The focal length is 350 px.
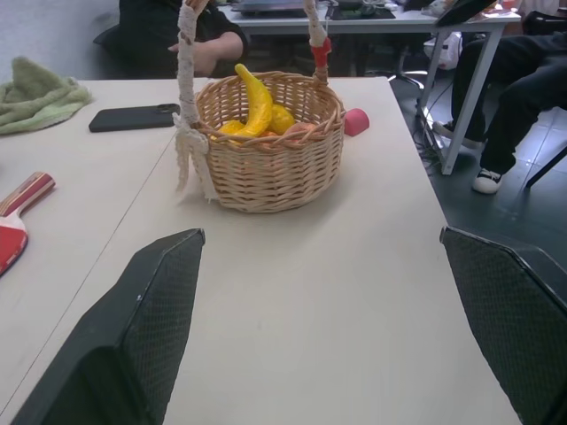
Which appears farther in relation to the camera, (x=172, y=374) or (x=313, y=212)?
(x=313, y=212)

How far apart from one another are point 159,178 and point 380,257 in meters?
0.317

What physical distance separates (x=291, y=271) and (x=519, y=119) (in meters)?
1.237

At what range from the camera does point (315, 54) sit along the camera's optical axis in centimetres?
40.6

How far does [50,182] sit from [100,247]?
17.0 cm

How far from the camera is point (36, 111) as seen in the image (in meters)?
0.683

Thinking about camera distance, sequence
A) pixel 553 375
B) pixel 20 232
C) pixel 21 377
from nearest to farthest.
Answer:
pixel 553 375
pixel 21 377
pixel 20 232

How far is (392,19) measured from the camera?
3.686ft

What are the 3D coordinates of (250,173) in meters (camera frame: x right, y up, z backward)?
(-0.032, 0.044, -0.372)

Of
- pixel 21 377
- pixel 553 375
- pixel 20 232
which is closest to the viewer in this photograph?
pixel 553 375

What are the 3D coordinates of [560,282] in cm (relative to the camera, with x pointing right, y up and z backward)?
(5.2, -1.3, -6.4)

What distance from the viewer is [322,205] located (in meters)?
0.432

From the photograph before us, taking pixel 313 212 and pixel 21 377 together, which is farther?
pixel 313 212

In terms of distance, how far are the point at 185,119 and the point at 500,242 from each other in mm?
331

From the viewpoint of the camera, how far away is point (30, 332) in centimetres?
31.9

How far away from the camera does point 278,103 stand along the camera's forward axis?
20.25 inches

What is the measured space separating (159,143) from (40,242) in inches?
9.26

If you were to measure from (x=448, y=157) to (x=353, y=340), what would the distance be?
4.521ft

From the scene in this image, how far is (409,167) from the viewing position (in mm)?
499

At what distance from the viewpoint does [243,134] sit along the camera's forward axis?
43.5cm

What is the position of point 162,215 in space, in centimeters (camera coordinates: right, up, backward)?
(-14.4, -0.1, -42.9)

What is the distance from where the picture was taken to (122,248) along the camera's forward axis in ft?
1.302
